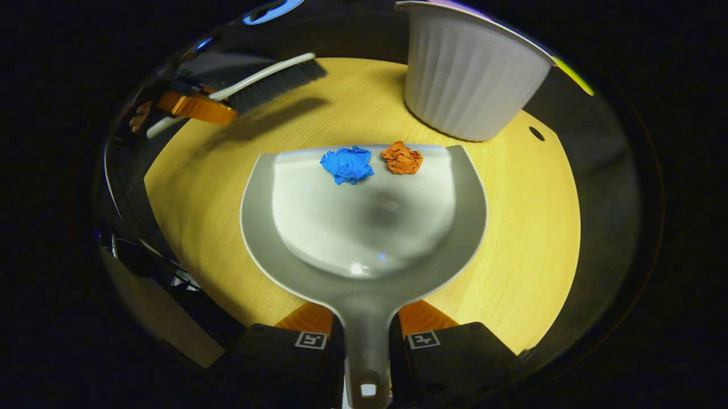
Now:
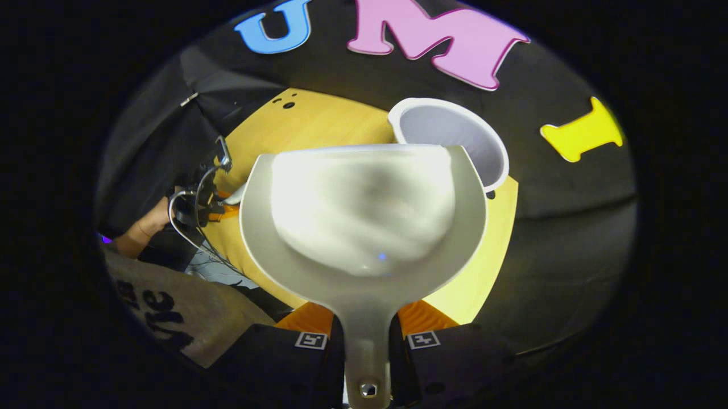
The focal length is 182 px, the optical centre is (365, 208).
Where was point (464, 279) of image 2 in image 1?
hidden
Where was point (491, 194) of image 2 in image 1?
hidden
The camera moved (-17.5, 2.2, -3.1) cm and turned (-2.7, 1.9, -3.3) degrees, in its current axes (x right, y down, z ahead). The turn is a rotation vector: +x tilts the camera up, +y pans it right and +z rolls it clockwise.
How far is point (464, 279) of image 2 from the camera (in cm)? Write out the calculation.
Same point in image 1: hidden, so can't triangulate
Estimated depth ~ 37.9 cm
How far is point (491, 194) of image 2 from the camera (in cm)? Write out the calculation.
Same point in image 1: hidden, so can't triangulate
Estimated depth ~ 46.1 cm
